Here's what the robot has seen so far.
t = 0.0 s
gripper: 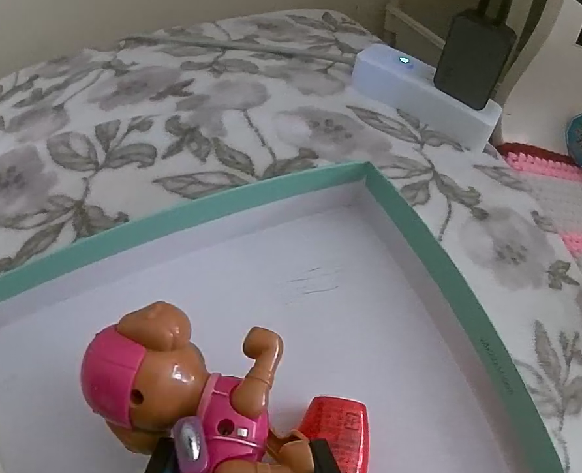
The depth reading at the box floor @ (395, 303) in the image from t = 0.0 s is 0.184m.
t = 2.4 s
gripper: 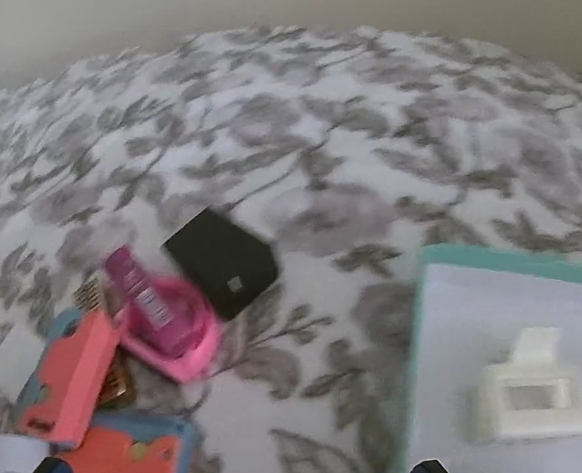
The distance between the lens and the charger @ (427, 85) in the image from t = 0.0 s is 0.278m.
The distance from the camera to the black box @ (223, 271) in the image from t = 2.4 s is 0.196m.
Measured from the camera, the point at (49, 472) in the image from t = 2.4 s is 0.074m away.
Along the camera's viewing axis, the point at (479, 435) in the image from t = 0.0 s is 0.146m out.
